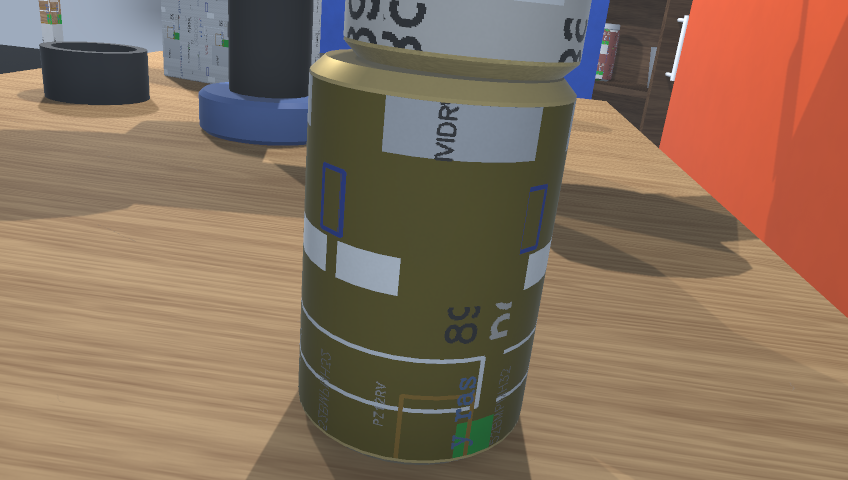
The spot at (x=32, y=60) and the can seen at (x=424, y=253) sit about 561.4 centimeters from each other.
The photo places the can seen at (x=424, y=253) at a depth of 16.1 centimeters.
The additional distance from the camera to the spot at (x=289, y=389), beyond the spot at (x=469, y=43), is 6.7 centimeters.
The range offset of the spot at (x=236, y=134) beyond the spot at (x=706, y=315) is 22.1 centimeters.
From the lens, the spot at (x=32, y=60) is about 479.2 centimeters away.
In the real scene, the spot at (x=706, y=315) and the spot at (x=338, y=422) are separated by 19.8 centimeters, point to point.
